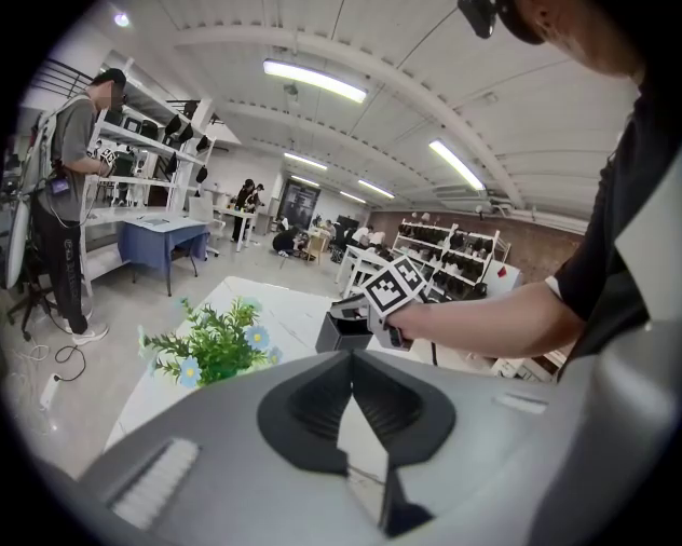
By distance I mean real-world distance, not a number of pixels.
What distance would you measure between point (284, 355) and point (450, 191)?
4.403 meters

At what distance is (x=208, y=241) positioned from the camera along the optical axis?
2.808 meters

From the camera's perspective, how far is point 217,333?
177 mm

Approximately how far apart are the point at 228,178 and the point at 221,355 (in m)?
6.094

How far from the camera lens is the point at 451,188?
10.125 feet

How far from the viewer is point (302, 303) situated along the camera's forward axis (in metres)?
0.607

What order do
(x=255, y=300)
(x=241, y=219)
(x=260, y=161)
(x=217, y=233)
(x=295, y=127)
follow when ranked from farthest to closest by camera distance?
(x=260, y=161) → (x=241, y=219) → (x=295, y=127) → (x=217, y=233) → (x=255, y=300)

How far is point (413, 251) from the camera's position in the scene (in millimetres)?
4081

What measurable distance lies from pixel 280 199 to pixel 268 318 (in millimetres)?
5987

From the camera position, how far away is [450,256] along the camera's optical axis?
2.970m

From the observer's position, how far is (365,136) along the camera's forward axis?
2.565 m

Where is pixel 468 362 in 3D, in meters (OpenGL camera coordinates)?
(1.845, -1.301, -1.812)

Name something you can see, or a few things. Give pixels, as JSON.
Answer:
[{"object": "dark holder", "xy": [340, 332]}]

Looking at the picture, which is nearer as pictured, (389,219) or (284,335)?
(284,335)

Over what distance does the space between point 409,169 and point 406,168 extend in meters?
0.085

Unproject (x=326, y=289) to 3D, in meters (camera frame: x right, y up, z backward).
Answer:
(-0.249, -0.286, -2.754)

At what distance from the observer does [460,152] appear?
1.869 meters

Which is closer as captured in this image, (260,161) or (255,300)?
(255,300)
